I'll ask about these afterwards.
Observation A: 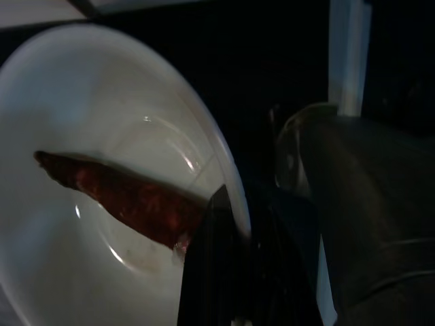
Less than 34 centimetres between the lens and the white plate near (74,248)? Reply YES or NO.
YES.
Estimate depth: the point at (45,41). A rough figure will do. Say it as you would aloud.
Ten centimetres.
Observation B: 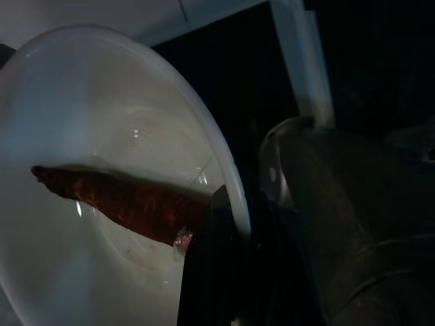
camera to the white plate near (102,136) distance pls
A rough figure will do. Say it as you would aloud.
Fourteen centimetres.
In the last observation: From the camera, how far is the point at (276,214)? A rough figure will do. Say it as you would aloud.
Seven centimetres.
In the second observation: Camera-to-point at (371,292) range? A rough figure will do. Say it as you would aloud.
Ten centimetres.
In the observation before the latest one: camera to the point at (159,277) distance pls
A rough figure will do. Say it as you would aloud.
Fifteen centimetres.
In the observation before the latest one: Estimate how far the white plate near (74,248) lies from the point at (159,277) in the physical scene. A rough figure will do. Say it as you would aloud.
Five centimetres.
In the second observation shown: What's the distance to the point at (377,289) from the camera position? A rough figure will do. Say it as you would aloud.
Ten centimetres.
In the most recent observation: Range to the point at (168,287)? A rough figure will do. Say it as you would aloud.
Fifteen centimetres.
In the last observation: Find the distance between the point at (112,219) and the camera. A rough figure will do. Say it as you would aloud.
Thirteen centimetres.
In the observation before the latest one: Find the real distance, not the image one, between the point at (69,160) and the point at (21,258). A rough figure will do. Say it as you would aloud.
Six centimetres.
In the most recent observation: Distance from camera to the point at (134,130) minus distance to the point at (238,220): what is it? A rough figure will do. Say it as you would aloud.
Seven centimetres.
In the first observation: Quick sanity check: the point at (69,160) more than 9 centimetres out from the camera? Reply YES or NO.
YES.
